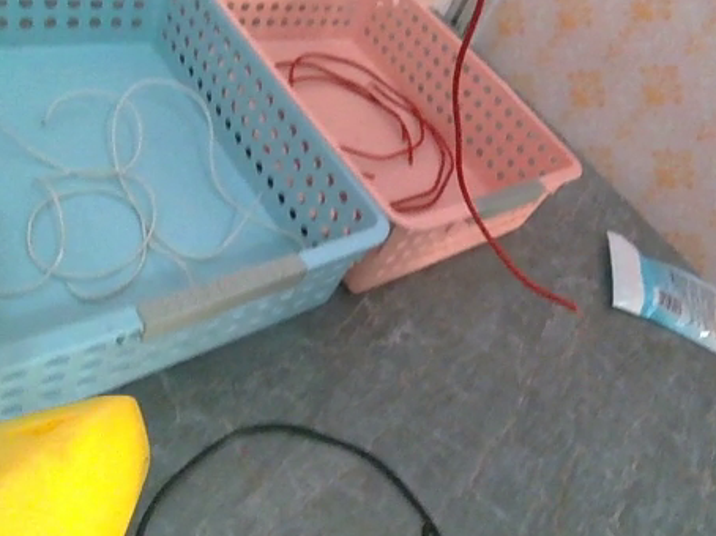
Distance from the claw tips to the grey strip @ 175,311 is estimated at 20 centimeters.
